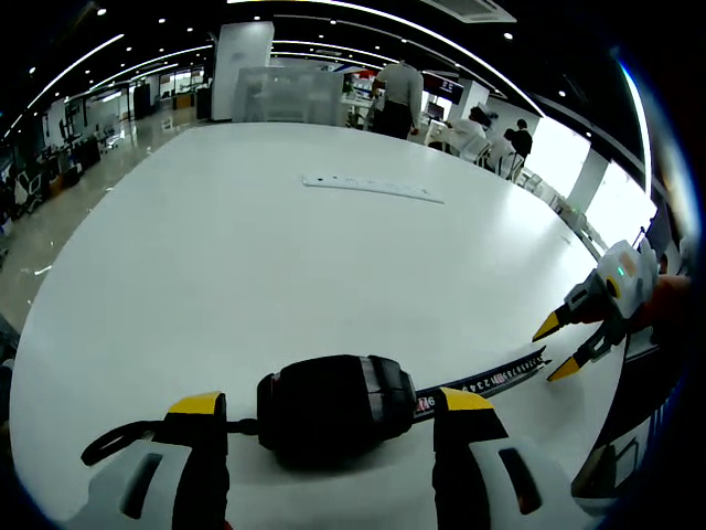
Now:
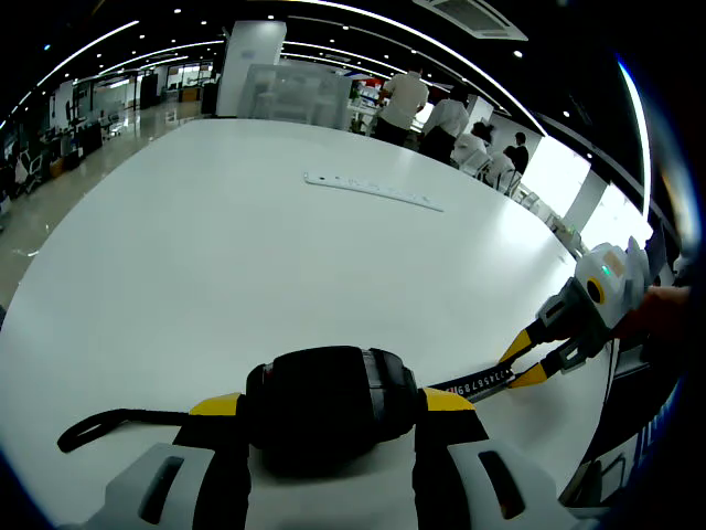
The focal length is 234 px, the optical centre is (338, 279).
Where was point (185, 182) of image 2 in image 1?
[184, 195]
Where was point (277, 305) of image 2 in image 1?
[282, 314]
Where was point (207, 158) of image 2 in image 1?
[204, 167]
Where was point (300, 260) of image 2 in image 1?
[302, 266]
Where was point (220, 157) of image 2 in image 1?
[216, 165]
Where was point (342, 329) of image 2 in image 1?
[347, 333]
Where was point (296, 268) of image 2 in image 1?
[298, 275]
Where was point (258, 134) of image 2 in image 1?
[254, 137]
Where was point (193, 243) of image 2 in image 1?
[196, 257]
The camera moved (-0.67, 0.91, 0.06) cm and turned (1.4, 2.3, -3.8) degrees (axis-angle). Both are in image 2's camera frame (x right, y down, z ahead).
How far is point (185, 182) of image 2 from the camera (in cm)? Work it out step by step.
In image 1: (184, 195)
Lens distortion: too large to triangulate
Estimated depth ~ 29.1 cm
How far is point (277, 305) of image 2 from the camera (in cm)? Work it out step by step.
In image 1: (282, 314)
Lens distortion: small
Without the rotation = (282, 314) rotated by (-1.4, -2.3, 3.8) degrees = (269, 316)
Shift in y = 316 - 305 = 11 px
Pixels from centre = 316 - 279 = 37 px
Depth = (focal length * move down - pixels from centre * move ahead) / shift = (234 * 0.91 - 37 * 0.06) / 11 = (212.94 - 2.22) / 11 = 210.72 / 11 = 19.2 cm
